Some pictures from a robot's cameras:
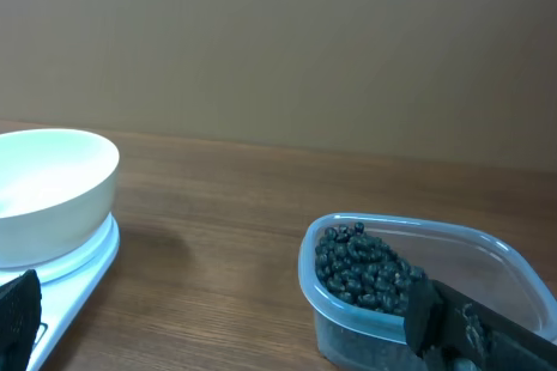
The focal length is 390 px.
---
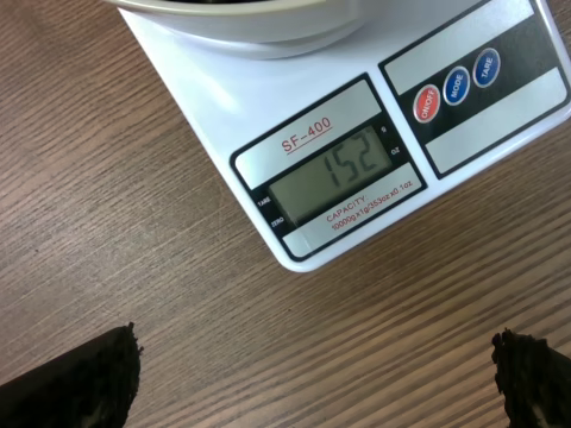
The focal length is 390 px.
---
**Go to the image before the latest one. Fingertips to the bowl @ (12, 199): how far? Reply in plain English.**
36.8 centimetres from the fingertips.

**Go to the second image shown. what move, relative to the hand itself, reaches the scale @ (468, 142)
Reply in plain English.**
6.1 centimetres to the right, 2.7 centimetres up and 9.2 centimetres forward from the fingertips.

